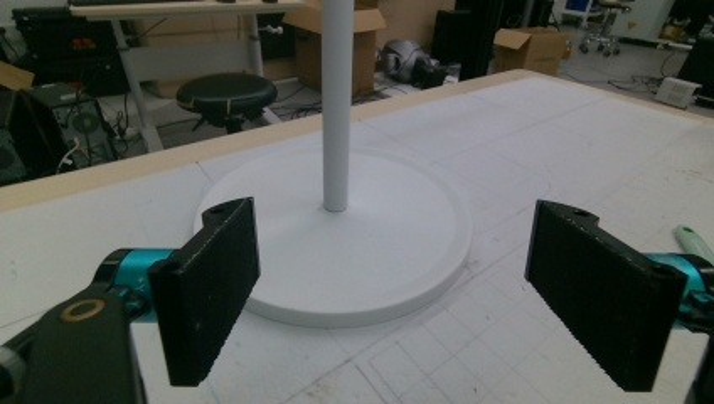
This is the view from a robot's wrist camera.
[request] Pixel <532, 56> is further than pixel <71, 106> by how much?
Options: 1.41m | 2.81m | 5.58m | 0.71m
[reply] 1.41m
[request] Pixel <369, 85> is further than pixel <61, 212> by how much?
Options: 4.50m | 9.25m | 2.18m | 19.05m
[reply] 2.18m
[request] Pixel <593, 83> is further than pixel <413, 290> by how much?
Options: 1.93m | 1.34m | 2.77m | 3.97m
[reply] 2.77m
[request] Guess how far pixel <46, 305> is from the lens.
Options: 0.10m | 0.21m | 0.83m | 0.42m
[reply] 0.21m
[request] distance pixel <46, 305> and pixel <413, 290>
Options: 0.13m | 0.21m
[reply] 0.21m
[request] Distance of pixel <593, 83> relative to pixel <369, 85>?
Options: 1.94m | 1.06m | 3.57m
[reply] 1.94m
